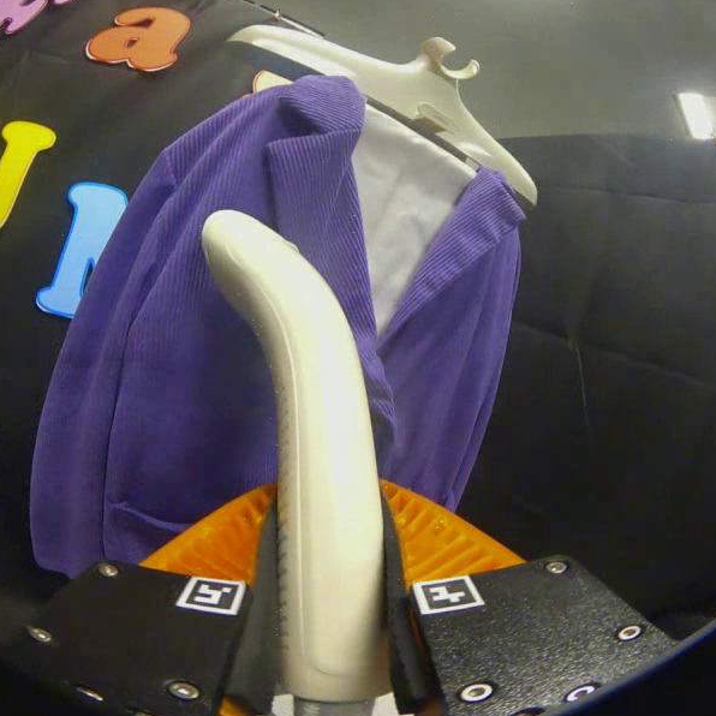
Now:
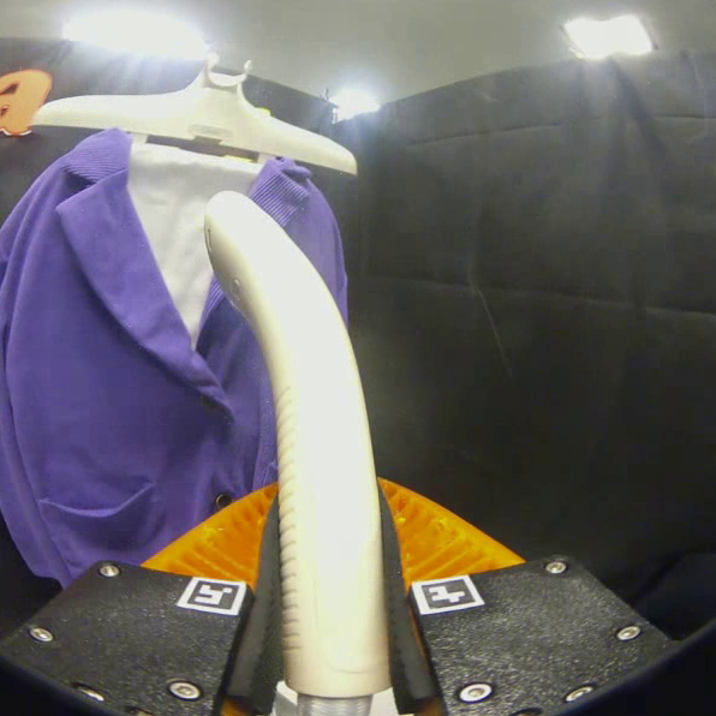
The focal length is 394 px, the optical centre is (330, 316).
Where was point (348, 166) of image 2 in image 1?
[531, 194]
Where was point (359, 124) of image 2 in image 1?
hidden
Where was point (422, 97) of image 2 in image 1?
[546, 141]
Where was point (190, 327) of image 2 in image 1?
[379, 326]
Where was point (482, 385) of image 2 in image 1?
[555, 437]
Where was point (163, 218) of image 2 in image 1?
[378, 194]
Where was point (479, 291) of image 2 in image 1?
[577, 345]
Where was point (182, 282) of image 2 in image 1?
[380, 273]
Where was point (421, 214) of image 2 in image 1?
[533, 256]
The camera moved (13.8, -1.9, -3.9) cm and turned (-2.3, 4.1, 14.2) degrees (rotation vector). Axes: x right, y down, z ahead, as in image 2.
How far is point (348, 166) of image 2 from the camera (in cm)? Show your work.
In image 1: (531, 194)
Lens distortion: too large to triangulate
Estimated depth ≈ 45.5 cm
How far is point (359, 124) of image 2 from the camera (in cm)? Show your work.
In image 1: hidden, so can't triangulate
Estimated depth ≈ 108.0 cm
